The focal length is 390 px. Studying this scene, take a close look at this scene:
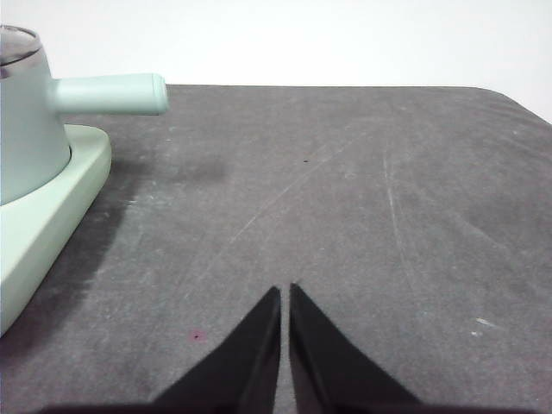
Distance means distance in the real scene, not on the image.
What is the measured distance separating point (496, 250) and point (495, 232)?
0.093 ft

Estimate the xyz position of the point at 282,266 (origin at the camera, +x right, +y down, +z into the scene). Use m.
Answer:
(0.000, 0.049, 0.307)

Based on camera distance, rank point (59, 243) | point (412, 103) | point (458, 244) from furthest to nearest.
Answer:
point (412, 103), point (458, 244), point (59, 243)

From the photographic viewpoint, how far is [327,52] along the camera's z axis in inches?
26.39

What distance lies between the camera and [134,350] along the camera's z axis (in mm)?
240

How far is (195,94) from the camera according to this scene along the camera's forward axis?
65.1 centimetres

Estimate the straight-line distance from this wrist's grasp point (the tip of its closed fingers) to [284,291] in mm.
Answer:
166

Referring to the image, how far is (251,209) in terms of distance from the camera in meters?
0.373

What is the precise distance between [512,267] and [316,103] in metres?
0.412

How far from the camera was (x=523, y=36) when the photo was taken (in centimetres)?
66.2

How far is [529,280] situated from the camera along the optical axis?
0.305 meters

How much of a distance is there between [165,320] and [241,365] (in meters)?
0.201

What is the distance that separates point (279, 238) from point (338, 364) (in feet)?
0.857

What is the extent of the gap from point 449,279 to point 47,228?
0.290 m

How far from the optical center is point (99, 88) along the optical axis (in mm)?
292

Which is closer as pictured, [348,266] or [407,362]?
[407,362]

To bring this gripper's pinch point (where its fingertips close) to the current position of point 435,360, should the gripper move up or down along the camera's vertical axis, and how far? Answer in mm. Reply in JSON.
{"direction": "down", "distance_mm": 67}

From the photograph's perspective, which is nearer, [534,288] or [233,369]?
[233,369]

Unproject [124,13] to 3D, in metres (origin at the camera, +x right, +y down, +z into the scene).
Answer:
(-0.253, -0.308, 0.626)

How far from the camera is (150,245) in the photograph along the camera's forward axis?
32.3 centimetres

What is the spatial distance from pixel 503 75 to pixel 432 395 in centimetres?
66.3

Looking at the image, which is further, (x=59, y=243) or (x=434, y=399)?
(x=59, y=243)

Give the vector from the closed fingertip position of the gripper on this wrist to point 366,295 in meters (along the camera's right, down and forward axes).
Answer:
(0.060, 0.036, 0.162)

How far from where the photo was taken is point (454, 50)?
26.53 inches

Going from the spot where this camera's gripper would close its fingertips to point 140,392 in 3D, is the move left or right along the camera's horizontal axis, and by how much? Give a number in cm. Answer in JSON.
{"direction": "left", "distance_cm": 8.1}

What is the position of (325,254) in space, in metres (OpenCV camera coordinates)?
(0.035, 0.041, 0.321)

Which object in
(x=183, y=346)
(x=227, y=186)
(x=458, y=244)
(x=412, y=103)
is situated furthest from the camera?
(x=412, y=103)
